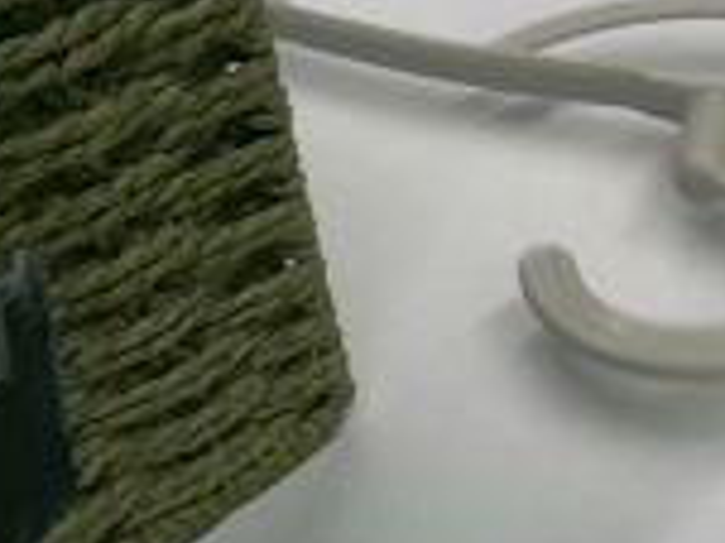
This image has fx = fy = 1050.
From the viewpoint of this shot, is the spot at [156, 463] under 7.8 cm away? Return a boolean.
False

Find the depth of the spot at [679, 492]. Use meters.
Somewhere near 0.174 m.

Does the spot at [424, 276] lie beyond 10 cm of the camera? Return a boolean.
True

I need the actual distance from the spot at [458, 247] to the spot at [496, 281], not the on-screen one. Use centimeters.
1.5 cm or so.

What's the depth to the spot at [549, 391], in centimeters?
19.7 cm.

